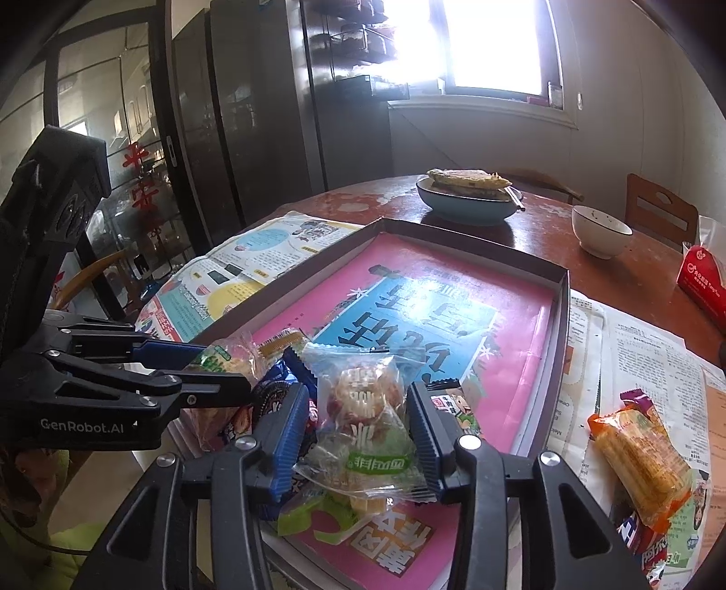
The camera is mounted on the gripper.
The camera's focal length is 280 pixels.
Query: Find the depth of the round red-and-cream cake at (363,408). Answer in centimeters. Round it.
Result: Roughly 9 centimeters
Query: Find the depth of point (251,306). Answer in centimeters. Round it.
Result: Roughly 22 centimeters
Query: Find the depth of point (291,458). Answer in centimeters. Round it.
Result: Roughly 8 centimeters
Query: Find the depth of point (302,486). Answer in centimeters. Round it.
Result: Roughly 10 centimeters
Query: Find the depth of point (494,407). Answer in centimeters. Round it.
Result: Roughly 15 centimeters
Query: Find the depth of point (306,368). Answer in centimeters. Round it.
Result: Roughly 15 centimeters
